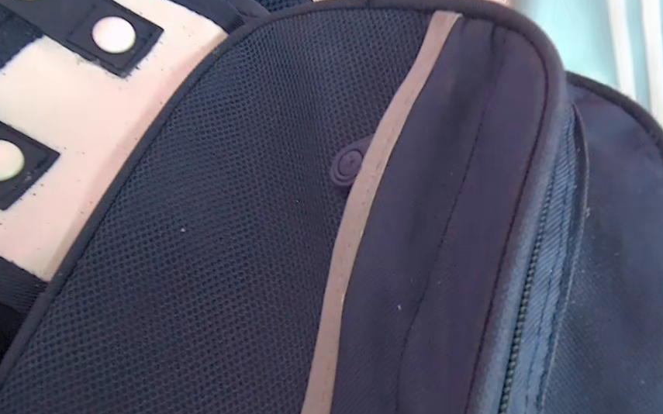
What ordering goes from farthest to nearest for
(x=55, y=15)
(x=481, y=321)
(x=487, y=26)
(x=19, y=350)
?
1. (x=55, y=15)
2. (x=19, y=350)
3. (x=487, y=26)
4. (x=481, y=321)

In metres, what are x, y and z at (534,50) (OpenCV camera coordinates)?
(0.054, -0.039, 0.132)

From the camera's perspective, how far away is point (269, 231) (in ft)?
0.616

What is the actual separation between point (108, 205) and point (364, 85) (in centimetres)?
9.6

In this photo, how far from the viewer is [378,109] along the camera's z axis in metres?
0.183

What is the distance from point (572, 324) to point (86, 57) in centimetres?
21.2

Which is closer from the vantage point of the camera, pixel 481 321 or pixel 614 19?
pixel 481 321

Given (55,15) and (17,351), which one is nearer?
(17,351)

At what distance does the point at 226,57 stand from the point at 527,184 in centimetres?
14.8

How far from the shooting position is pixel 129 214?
201 millimetres

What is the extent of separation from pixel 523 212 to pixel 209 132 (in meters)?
0.135

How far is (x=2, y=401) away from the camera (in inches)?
6.96

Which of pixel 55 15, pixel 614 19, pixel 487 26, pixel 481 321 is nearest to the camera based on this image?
pixel 481 321

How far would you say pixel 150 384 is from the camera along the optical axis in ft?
0.567

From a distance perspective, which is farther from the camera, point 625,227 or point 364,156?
point 364,156

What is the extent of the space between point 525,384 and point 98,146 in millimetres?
183

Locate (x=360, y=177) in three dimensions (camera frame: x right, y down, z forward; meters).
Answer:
(0.011, -0.008, 0.173)

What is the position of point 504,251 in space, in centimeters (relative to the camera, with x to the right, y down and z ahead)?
(3.7, 0.9, 10.6)

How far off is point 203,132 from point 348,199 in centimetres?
6.6

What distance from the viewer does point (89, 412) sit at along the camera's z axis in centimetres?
17.1

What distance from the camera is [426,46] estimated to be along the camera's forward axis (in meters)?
0.176

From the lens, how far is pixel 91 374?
0.177m

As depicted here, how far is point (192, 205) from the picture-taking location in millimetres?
198
